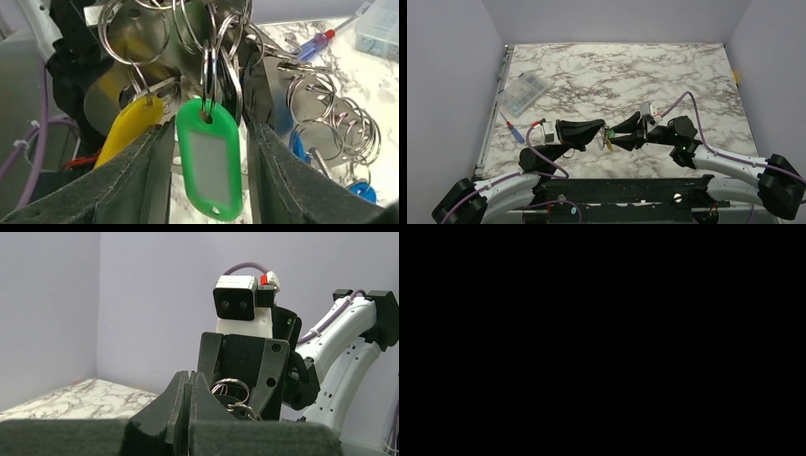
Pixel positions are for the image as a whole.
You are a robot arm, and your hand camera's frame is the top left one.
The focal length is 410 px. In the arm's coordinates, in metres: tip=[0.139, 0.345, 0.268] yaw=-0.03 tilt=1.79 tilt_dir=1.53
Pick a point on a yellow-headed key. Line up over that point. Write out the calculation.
Yellow-headed key: pixel (127, 130)
Going straight down, the gripper lands at: (206, 134)
Offset right in the image: about -0.026 m
Offset up in the image: about -0.009 m
Image right, in the arm's axes = (cos(yaw), sin(yaw)) = (cos(-0.03), sin(-0.03)) = (1.000, -0.030)
Image up, in the arm's axes = (-sin(yaw), cos(yaw)) = (0.030, 1.000)
Move = offset right * image right + offset up * image up = -0.026 * (1.000, -0.030) + (-0.009) * (0.030, 1.000) = (-0.026, -0.008) m
New position = tip + move = (0.139, 0.345) + (-0.026, -0.008) = (0.113, 0.337) m
Distance to move = sqrt((-0.026)^2 + (-0.008)^2) = 0.027 m
Lined up before the move (within 0.02 m)? 0.027 >= 0.02, so no
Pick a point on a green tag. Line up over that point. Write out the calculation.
Green tag: pixel (210, 159)
Going straight down, the gripper lands at: (206, 134)
Offset right in the image: about 0.002 m
Offset up in the image: about -0.017 m
Image right, in the arm's axes = (cos(yaw), sin(yaw)) = (cos(-0.03), sin(-0.03)) = (1.000, -0.030)
Image up, in the arm's axes = (-sin(yaw), cos(yaw)) = (0.030, 1.000)
Move = offset right * image right + offset up * image up = 0.002 * (1.000, -0.030) + (-0.017) * (0.030, 1.000) = (0.001, -0.017) m
New position = tip + move = (0.139, 0.345) + (0.001, -0.017) = (0.140, 0.328) m
Distance to move = sqrt(0.001^2 + (-0.017)^2) = 0.017 m
Lined up before the move (within 0.02 m)? 0.017 < 0.02, so yes
